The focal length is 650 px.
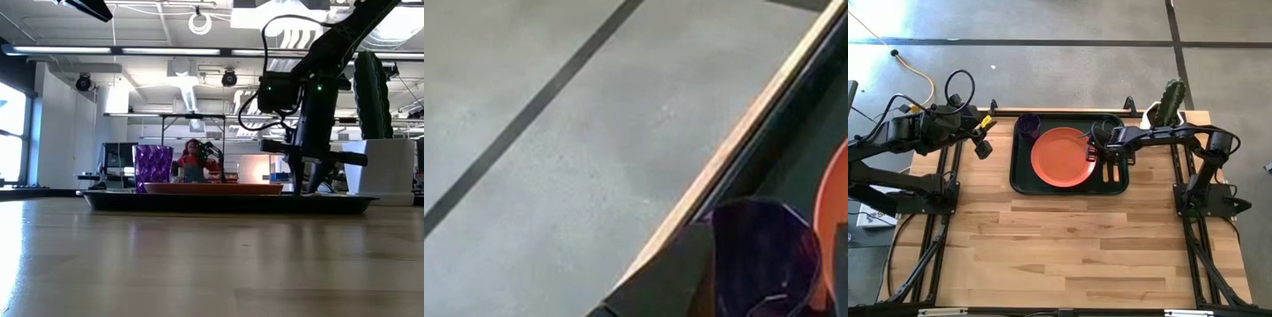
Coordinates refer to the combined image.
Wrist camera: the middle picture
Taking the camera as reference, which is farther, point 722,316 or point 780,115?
point 780,115

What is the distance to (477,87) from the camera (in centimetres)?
229.3

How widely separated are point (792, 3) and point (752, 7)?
0.129 m

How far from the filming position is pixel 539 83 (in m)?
2.179

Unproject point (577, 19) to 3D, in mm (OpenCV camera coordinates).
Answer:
(-196, -492, 2322)

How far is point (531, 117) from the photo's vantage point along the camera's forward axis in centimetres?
208.7

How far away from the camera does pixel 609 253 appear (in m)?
1.642

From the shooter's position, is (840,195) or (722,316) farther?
(840,195)

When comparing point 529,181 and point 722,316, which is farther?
point 529,181

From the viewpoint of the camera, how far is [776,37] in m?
1.880

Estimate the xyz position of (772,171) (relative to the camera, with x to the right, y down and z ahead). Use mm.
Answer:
(115, 11, 533)

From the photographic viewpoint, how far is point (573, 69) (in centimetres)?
215.9

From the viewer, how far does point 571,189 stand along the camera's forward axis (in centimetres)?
182.8

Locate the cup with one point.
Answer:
(758, 283)

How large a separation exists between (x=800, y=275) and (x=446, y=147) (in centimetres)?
187.2

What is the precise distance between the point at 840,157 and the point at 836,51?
0.144 m

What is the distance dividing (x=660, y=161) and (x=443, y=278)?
655mm

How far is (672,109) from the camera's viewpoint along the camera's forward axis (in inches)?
73.35
